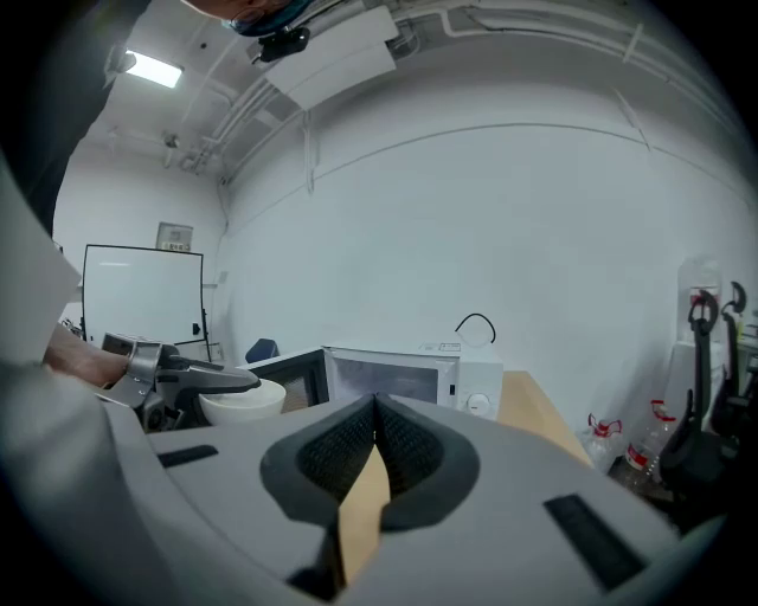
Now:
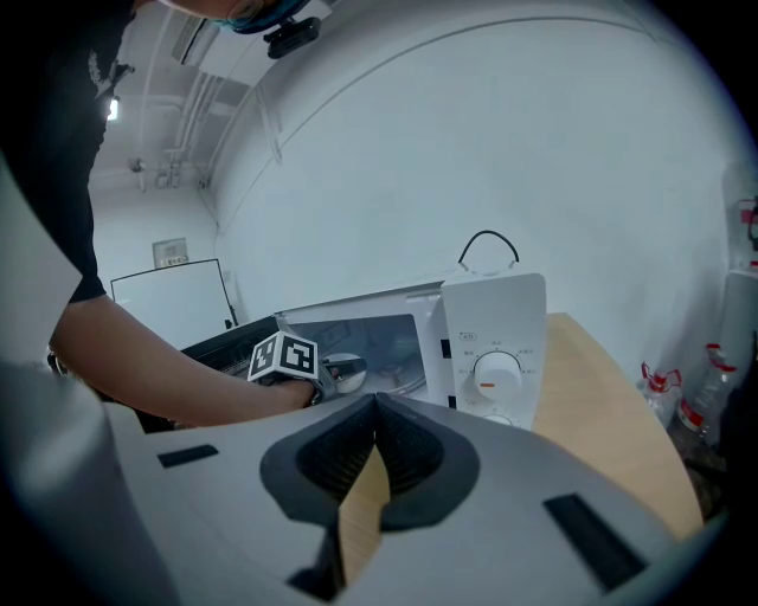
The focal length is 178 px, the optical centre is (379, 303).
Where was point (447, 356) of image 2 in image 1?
[452, 394]
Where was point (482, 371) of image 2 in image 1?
[472, 401]
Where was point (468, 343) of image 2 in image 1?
[466, 388]
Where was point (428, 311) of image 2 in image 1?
[446, 369]
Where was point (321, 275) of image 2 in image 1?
[328, 306]
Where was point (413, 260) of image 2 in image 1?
[414, 314]
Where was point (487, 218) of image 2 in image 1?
[477, 293]
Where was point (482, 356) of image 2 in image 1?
[472, 395]
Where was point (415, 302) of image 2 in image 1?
[440, 363]
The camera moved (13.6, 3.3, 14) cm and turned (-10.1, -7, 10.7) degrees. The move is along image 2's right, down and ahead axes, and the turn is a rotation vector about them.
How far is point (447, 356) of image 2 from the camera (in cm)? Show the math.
In image 1: (452, 394)
Lens distortion: too large to triangulate
Depth: about 17.9 cm
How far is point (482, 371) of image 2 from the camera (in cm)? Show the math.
In image 1: (472, 401)
Lens distortion: too large to triangulate
Depth: about 12.2 cm
